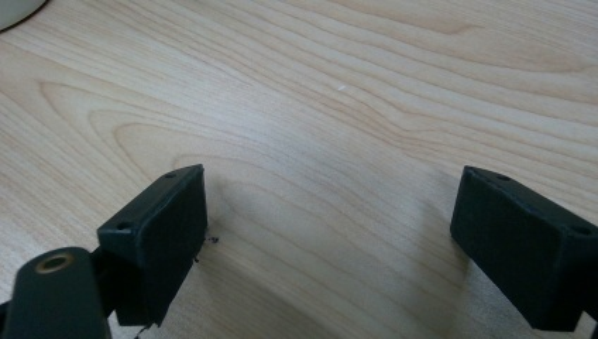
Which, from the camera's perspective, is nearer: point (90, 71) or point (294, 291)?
point (294, 291)

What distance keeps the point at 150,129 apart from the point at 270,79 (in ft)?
0.175

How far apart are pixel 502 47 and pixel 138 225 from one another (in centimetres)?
16.5

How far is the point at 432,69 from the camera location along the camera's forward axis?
135mm

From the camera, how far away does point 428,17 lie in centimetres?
15.2

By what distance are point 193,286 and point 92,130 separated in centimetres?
7.6

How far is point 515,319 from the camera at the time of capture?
0.296 feet

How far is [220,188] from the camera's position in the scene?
11.0 cm

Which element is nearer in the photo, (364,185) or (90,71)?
(364,185)

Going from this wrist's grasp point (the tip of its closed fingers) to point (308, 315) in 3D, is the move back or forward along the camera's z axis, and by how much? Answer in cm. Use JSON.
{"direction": "back", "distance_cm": 2.2}

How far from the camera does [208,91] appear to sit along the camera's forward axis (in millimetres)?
130

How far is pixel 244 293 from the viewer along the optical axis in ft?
0.308

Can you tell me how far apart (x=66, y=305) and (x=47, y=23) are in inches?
6.51

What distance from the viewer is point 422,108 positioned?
12.6cm

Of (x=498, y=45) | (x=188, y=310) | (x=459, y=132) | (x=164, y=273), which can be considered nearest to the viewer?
(x=164, y=273)

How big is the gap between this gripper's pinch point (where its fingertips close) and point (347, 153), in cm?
1.6

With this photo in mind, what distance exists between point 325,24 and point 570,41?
11.5 centimetres

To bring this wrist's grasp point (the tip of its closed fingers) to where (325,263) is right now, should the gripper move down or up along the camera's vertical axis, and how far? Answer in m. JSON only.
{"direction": "down", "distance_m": 0.023}

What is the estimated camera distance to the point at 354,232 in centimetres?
10.2

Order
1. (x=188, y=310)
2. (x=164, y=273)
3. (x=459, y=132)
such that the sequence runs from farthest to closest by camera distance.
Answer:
(x=459, y=132) → (x=188, y=310) → (x=164, y=273)

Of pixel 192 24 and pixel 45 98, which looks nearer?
pixel 45 98

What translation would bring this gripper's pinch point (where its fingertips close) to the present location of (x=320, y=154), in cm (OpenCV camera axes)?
(0.0, -1.2, 0.3)

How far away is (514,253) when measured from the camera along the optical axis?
2.71 inches

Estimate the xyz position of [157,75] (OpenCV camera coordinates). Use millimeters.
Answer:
(-62, -41, 135)

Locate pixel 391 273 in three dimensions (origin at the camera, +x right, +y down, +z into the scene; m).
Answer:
(0.029, 0.033, 0.096)

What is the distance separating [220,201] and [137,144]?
4.2 centimetres

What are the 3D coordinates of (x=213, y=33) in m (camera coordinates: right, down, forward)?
(-0.041, -0.066, 0.147)
